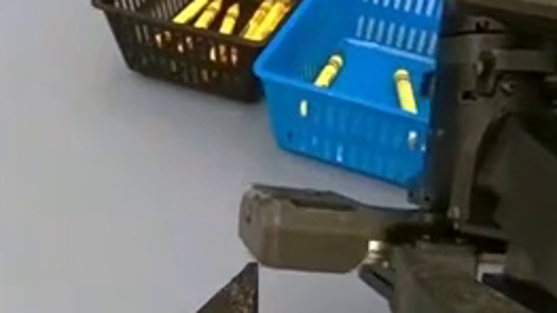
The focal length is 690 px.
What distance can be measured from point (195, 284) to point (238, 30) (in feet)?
0.697

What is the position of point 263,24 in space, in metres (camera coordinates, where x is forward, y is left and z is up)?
(0.466, 0.011, 0.089)

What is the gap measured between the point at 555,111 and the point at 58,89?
0.299 m

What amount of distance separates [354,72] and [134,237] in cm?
18.7

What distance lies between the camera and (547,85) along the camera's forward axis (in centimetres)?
20.5

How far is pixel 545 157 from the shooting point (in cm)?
19.0

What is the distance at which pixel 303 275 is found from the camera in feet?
1.043

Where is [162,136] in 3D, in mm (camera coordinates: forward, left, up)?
(385, 66, 11)

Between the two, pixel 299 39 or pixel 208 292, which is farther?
pixel 299 39

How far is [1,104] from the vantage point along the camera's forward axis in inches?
15.67

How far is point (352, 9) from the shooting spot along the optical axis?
1.493ft

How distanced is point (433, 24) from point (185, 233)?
21.9 cm

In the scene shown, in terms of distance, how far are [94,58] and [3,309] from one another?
0.196 m

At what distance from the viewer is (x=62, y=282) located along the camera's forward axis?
306 mm

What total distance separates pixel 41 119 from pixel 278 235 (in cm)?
22.9

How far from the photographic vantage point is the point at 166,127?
1.286ft

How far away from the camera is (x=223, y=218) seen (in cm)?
34.1

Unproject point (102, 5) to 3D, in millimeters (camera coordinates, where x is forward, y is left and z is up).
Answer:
(391, 101, 87)

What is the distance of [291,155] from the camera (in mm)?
379
